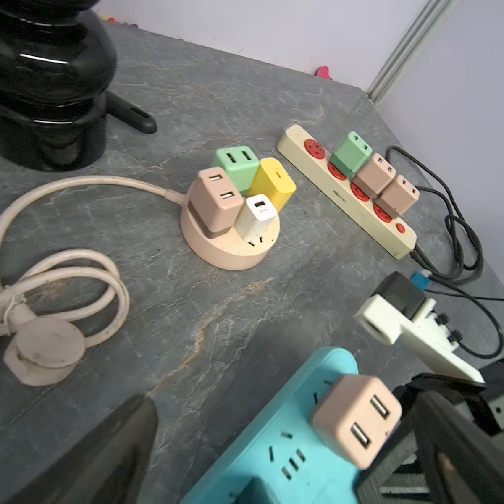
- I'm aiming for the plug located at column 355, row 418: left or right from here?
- right
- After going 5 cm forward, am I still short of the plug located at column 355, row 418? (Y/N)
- N
